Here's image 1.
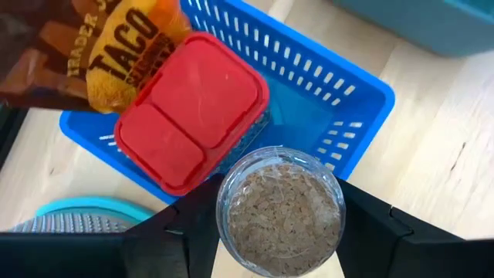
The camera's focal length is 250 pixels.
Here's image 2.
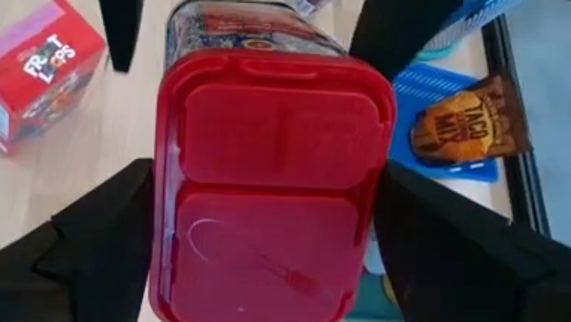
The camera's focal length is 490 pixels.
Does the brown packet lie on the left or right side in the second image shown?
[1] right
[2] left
1
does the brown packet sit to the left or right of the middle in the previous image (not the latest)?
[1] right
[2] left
2
